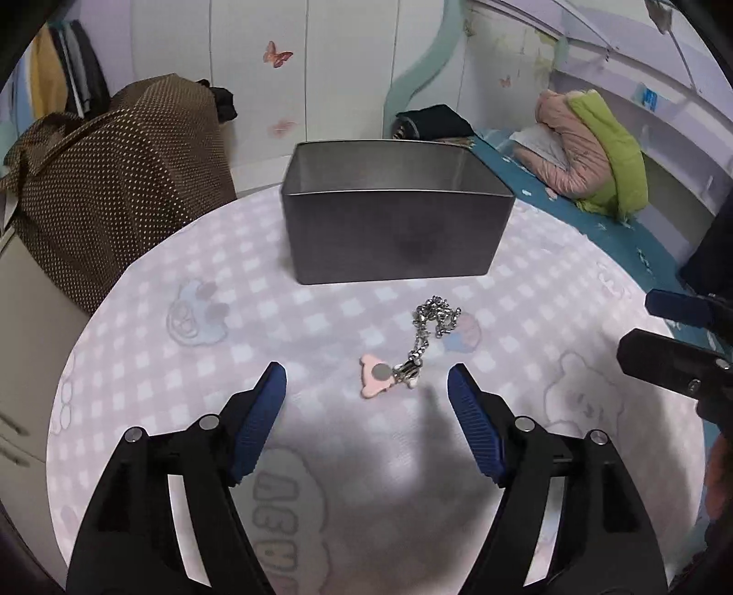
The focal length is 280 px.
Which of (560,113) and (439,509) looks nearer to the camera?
(439,509)

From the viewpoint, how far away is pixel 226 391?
0.436 feet

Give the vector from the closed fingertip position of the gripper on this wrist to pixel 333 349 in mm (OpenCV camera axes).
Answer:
(-19, -4, 24)

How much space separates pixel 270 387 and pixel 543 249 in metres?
0.25

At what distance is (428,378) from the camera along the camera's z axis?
14.3 centimetres

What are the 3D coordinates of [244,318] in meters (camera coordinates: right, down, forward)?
(-0.077, 0.015, 0.166)

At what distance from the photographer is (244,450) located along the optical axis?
2.65 inches

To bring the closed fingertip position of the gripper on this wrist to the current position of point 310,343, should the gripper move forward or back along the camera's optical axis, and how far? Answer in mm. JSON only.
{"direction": "forward", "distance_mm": 26}

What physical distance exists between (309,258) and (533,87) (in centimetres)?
191.7

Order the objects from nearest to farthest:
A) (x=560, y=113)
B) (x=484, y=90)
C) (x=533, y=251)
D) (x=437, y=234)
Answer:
1. (x=437, y=234)
2. (x=533, y=251)
3. (x=560, y=113)
4. (x=484, y=90)

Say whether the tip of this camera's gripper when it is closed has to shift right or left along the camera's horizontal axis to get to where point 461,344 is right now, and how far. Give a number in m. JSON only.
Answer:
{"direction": "right", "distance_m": 0.056}

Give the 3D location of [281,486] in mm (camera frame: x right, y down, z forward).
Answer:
(-40, 88, 103)

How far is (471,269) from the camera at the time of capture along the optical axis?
19.3 cm

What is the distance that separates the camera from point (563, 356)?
0.495 feet

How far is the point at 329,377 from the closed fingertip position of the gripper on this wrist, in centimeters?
2.5

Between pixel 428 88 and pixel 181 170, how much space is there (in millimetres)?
1185

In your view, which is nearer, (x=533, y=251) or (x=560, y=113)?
(x=533, y=251)

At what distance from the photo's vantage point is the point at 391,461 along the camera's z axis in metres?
0.11

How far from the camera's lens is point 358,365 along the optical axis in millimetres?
148

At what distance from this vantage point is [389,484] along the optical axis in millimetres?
107

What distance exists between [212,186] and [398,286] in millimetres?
710

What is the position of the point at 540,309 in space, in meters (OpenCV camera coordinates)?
(0.127, 0.011, 0.178)

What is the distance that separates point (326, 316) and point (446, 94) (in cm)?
146.8

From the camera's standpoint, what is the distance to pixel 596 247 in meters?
0.24

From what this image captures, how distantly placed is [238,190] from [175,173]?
516mm

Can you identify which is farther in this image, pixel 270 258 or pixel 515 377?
pixel 270 258

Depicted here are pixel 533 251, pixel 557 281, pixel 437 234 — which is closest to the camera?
pixel 437 234
